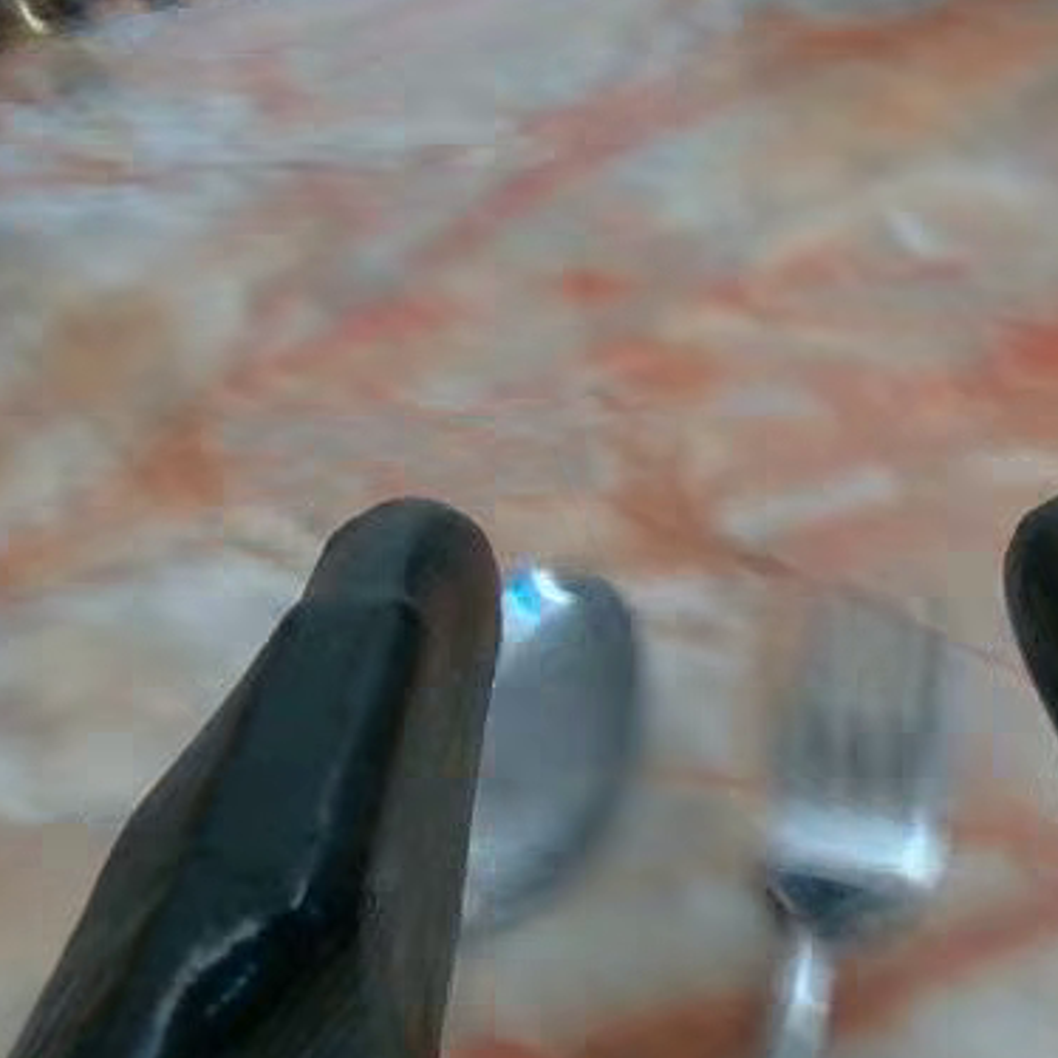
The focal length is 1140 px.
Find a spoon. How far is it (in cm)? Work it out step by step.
Pixel: (544, 736)
Edge pixels: (540, 901), (584, 576)
Size in pixels = sqrt((584 - 540)**2 + (901 - 576)**2) = 328 px
Actual size ~ 5.2 cm
Depth = focal length * actual size / size in pixels = 1140 * 5.2 / 328 = 18.1 cm
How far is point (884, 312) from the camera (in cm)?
27.8
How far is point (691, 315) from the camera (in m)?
0.295
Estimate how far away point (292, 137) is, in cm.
47.3
